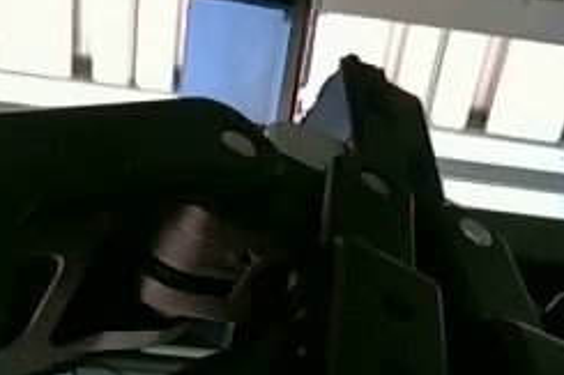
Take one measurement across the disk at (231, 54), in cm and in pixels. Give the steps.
Actual span ≈ 2.1 cm
Edge pixels: (188, 48), (293, 63)
Apparent span = sqrt((293 - 188)^2 + (63 - 48)^2) = 106 px
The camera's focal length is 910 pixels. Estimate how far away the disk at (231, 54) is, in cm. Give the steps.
Distance from the camera = focal length * actual span / apparent span = 910 * 2.1 / 106 = 18.0 cm
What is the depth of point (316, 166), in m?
0.13
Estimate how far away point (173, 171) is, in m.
0.10
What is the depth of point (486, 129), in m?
0.37
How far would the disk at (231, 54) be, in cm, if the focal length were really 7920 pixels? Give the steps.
Distance from the camera = focal length * actual span / apparent span = 7920 * 2.1 / 106 = 156.9 cm
